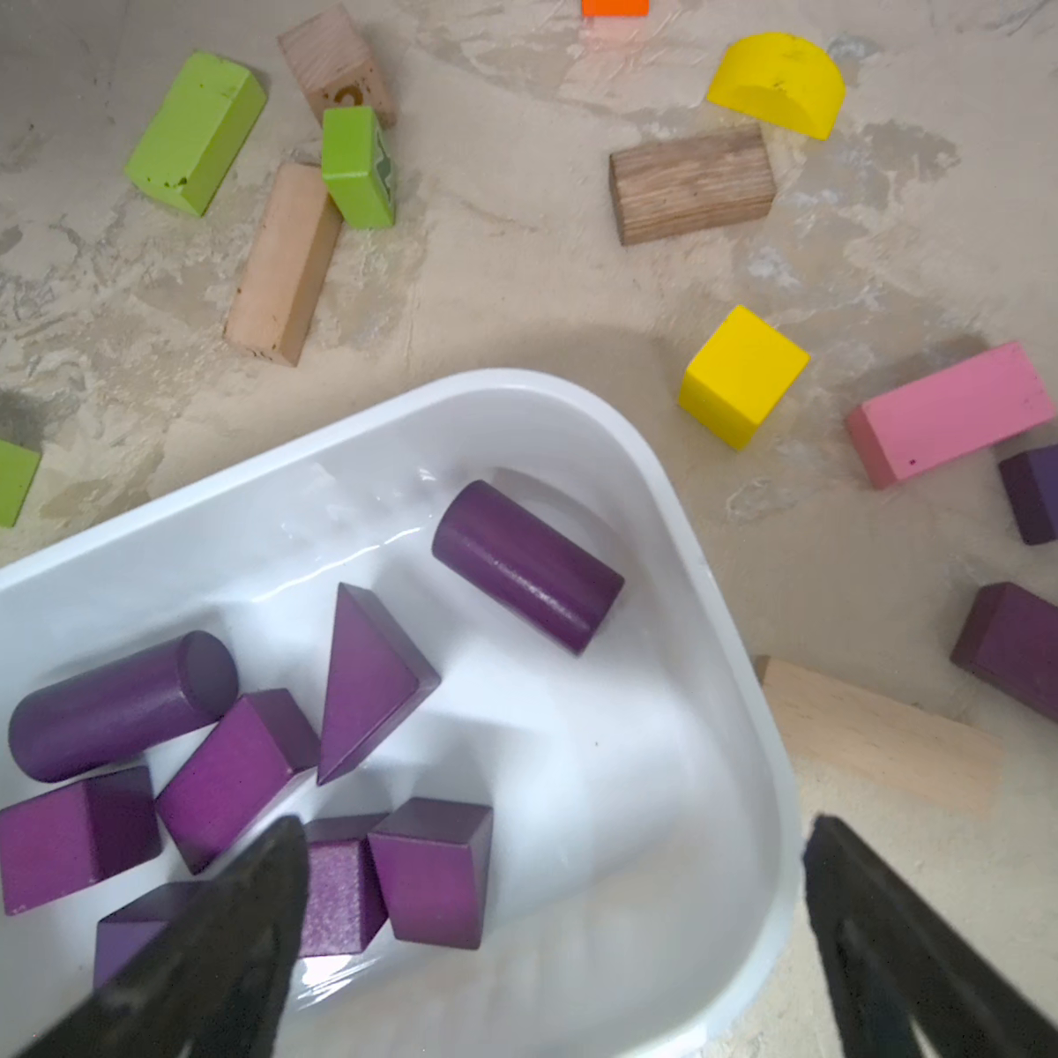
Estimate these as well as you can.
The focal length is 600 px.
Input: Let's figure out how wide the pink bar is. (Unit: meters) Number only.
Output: 0.029
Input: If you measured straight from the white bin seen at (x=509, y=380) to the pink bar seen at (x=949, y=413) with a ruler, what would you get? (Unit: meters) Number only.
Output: 0.158
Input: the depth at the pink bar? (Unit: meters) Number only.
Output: 0.210
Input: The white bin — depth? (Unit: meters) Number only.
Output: 0.168
